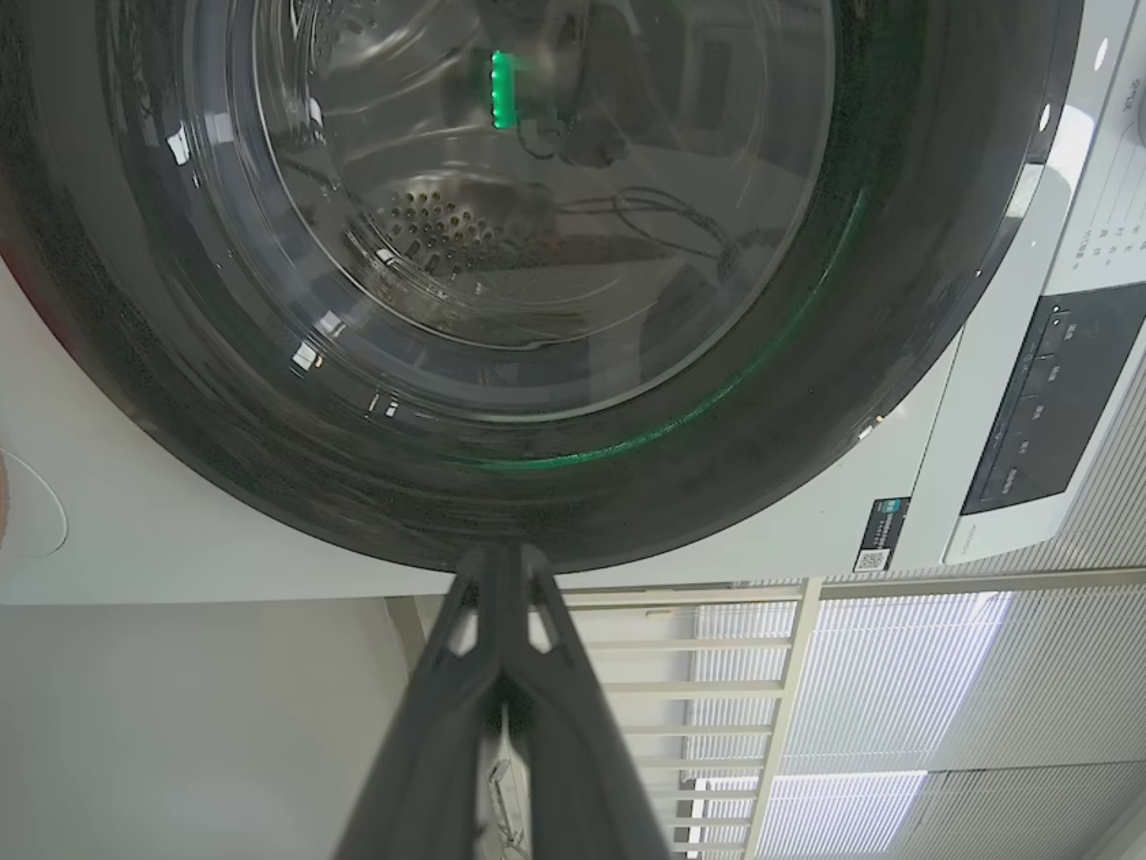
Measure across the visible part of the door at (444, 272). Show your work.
Actual size: about 45.1 cm
Edge pixels: (14, 272), (991, 272)
Size in pixels = 991 - 14 = 977 px
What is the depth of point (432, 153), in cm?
33.9
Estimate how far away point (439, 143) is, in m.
0.34
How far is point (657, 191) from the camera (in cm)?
32.7
